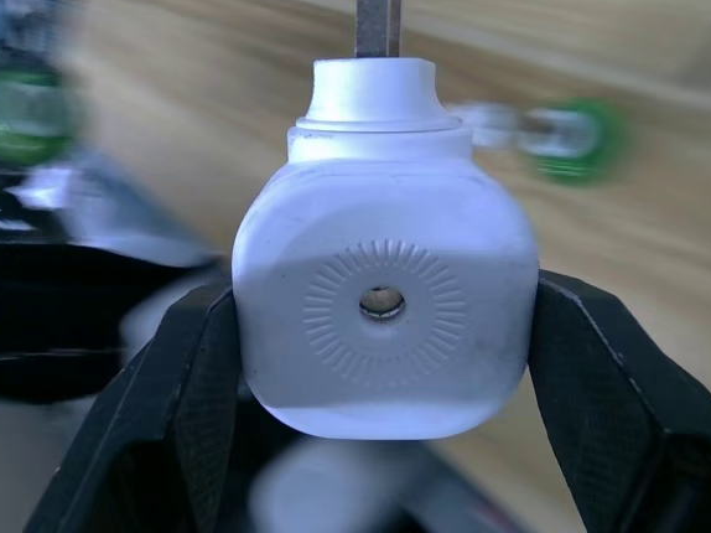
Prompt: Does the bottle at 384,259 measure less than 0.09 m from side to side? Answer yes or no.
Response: yes

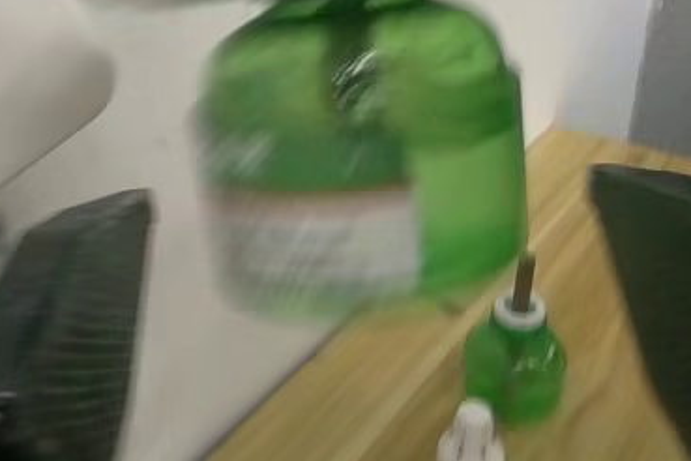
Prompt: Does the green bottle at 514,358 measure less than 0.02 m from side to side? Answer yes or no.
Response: no

